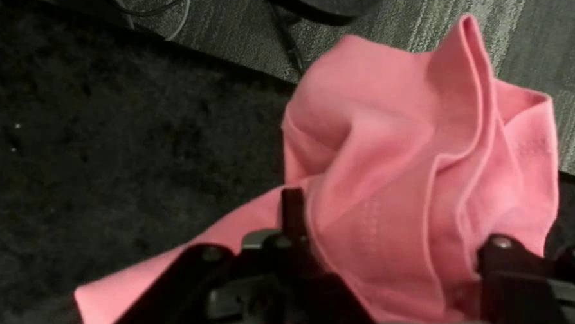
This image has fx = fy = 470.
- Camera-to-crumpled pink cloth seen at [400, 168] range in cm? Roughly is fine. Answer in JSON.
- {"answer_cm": 14}
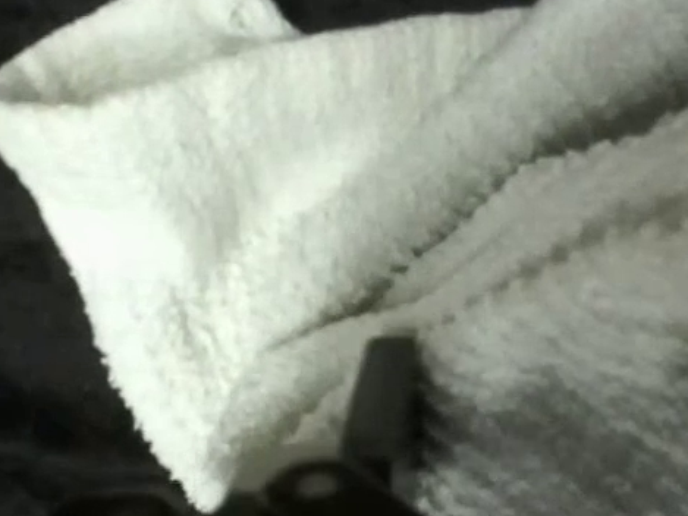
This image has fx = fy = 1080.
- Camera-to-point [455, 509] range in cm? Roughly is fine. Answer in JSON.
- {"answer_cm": 14}
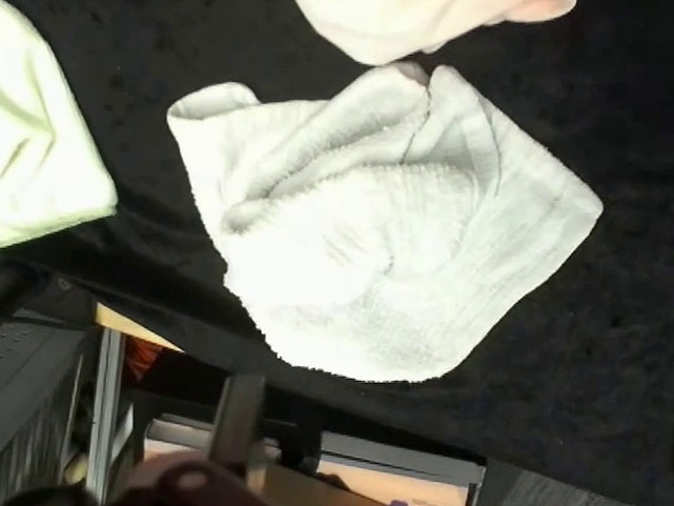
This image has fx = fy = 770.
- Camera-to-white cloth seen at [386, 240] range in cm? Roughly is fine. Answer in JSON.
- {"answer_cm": 39}
